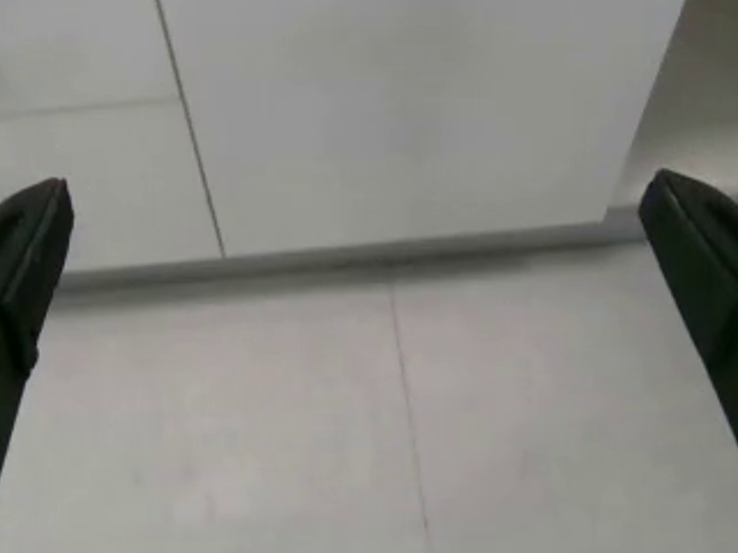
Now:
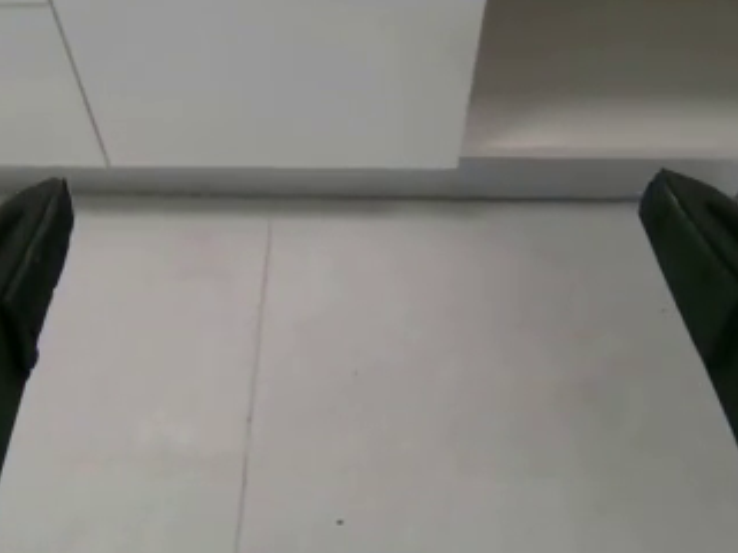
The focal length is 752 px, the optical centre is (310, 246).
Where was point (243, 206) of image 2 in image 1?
[356, 271]
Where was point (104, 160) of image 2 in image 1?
[220, 250]
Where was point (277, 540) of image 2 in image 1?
out of view
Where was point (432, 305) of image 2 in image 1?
[589, 364]
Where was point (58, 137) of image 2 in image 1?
[179, 234]
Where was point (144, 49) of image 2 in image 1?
[295, 137]
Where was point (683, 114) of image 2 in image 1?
out of view
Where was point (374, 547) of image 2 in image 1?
out of view
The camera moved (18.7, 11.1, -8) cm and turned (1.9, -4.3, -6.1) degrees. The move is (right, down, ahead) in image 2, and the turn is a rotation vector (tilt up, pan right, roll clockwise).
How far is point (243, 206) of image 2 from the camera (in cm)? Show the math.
Match in image 1: (356, 271)
Lens distortion: small
Corrected for the turn = (356, 271) rotated by (-1.9, 4.3, 6.1) degrees = (409, 304)
Disparity in x = 409 - 243 = 166 px
Pixels from centre = 409 - 310 = 99 px
Depth = (focal length * move right - pixels from centre * move ahead) / disparity = (752 * 18.7 - 99 * (-8)) / 166 = (14062.4 - (-792)) / 166 = 14854.4 / 166 = 89.5 cm
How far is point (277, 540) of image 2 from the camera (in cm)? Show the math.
Match in image 1: out of view, so can't triangulate
Depth by eye: about 65.3 cm
